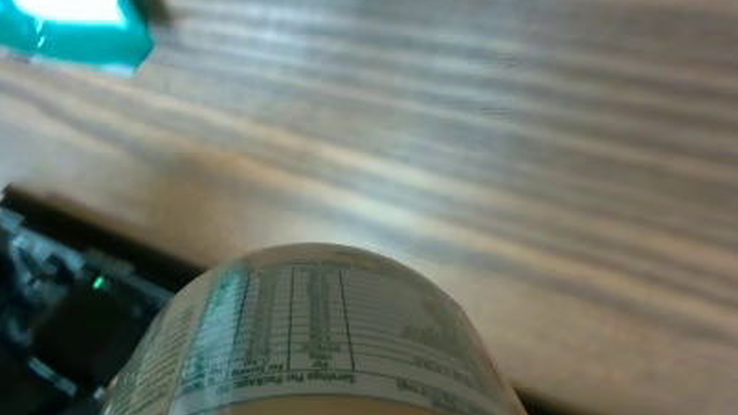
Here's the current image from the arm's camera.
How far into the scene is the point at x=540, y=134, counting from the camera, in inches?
7.0in.

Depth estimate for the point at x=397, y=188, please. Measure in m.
0.224m.

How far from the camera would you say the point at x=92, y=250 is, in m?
0.383m.

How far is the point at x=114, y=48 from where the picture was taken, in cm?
22.6cm.

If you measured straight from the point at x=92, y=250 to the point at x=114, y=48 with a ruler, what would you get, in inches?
7.9in.

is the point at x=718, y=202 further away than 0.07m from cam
Yes.

